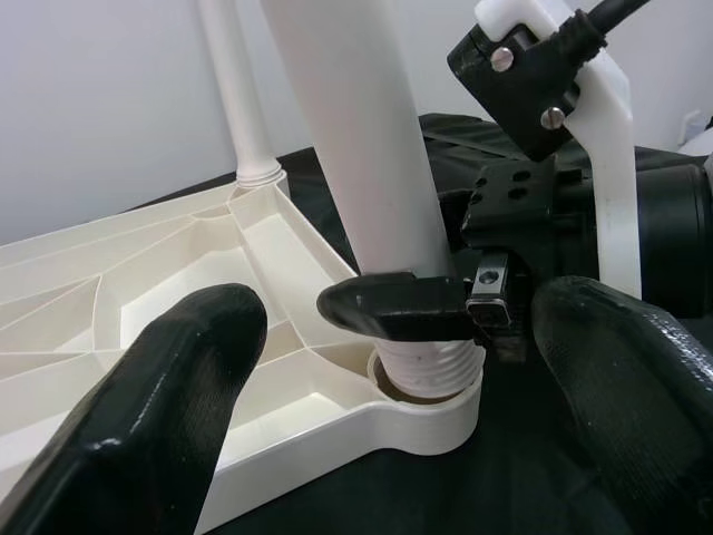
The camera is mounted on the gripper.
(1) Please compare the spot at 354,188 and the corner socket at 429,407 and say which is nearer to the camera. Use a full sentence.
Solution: Out of the spot at 354,188 and the corner socket at 429,407, closest to the camera is the spot at 354,188.
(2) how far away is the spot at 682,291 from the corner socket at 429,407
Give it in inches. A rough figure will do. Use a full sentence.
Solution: The straight-line distance between the corner socket at 429,407 and the spot at 682,291 is 5 in.
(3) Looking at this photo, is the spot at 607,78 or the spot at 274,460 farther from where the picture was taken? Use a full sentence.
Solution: Depth comparison of the spot at 607,78 and the spot at 274,460: the farther is the spot at 274,460.
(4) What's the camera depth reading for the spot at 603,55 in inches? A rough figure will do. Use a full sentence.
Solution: The distance from the camera to the spot at 603,55 is 4 in.
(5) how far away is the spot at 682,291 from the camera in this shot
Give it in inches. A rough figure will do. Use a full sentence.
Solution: Measured from the camera, the spot at 682,291 is 5 in away.
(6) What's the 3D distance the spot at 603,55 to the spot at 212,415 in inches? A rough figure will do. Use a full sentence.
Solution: Between the spot at 603,55 and the spot at 212,415, the distance is 5 in.
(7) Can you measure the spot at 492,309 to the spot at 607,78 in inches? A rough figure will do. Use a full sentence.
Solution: From the spot at 492,309 to the spot at 607,78 it is 3 in.
